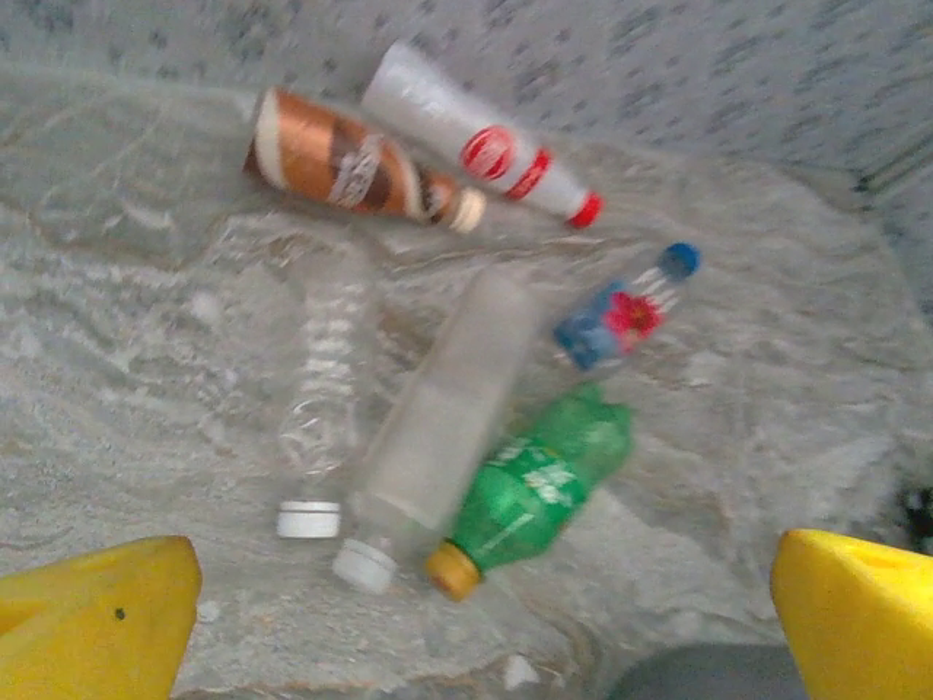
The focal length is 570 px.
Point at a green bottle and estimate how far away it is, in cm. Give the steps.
Position in the image: (535, 481)
Edge pixels: (442, 588), (606, 403)
Span in the image = √((606 − 442)² + (588 − 403)²) = 247 px
Physical span ≈ 15.2 cm
Depth = focal length × physical span / span in the image = 570 × 15.2 / 247 = 35.1 cm
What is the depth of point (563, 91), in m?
0.510
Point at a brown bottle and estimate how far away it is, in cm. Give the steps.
Position in the image: (309, 149)
Edge pixels: (256, 129), (479, 218)
Span in the image = √((479 − 256)² + (218 − 129)²) = 240 px
Physical span ≈ 16.1 cm
Depth = focal length × physical span / span in the image = 570 × 16.1 / 240 = 38.2 cm
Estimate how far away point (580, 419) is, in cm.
35.7
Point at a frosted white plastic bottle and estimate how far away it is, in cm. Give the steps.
Position in the image: (410, 95)
Edge pixels: (378, 71), (589, 222)
Span in the image = √((589 − 378)² + (222 − 71)²) = 259 px
Physical span ≈ 20.0 cm
Depth = focal length × physical span / span in the image = 570 × 20.0 / 259 = 44.0 cm
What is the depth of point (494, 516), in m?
0.318
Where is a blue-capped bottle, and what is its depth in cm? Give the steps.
Position in the image: (610, 321)
Edge pixels: (612, 277), (654, 330)
Span in the image = √((654 − 612)² + (330 − 277)²) = 68 px
Physical span ≈ 4.9 cm
Depth = focal length × physical span / span in the image = 570 × 4.9 / 68 = 41.1 cm
